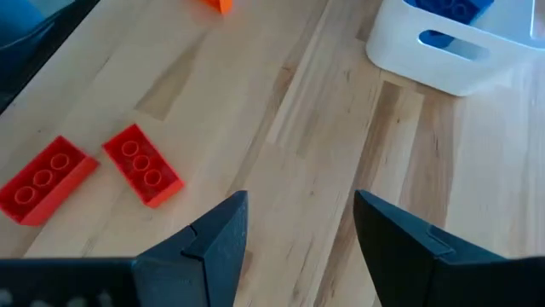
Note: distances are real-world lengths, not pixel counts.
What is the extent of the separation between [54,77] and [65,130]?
60mm

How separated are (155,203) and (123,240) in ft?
0.133

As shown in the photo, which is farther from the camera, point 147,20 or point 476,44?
point 147,20

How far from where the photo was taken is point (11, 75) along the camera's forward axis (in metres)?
0.256

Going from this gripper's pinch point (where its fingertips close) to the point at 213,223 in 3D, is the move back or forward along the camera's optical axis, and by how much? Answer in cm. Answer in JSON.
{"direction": "back", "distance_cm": 3.3}

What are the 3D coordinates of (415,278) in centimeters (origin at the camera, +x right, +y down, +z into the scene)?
(3.3, 3.0, 6.6)

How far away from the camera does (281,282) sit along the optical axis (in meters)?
0.218

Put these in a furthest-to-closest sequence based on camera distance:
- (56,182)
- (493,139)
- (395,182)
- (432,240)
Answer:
1. (493,139)
2. (395,182)
3. (56,182)
4. (432,240)

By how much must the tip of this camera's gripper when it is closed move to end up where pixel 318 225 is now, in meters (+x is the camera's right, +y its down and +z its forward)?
(0.024, 0.042, 0.125)

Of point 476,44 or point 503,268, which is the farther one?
point 476,44

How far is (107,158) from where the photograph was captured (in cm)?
23.9

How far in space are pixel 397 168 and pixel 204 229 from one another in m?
0.226

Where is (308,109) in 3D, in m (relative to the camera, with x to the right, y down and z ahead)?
(0.030, -0.044, 0.270)

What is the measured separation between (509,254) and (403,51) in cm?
20.2

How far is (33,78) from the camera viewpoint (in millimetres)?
259

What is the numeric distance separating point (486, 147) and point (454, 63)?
0.091 meters

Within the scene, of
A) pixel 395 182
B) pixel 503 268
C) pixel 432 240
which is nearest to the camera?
pixel 503 268

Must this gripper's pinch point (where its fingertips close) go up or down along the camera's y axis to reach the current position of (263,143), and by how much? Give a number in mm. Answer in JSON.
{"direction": "up", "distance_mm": 28}

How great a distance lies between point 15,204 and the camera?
204 millimetres

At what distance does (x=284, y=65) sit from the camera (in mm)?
285

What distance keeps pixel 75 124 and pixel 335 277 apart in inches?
10.39

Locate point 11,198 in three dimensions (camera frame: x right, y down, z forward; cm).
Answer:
(-20.0, 3.3, 20.5)

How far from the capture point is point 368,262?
0.092 metres

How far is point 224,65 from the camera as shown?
280 millimetres

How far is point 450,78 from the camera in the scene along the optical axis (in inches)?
10.57

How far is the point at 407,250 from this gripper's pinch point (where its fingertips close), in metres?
0.046
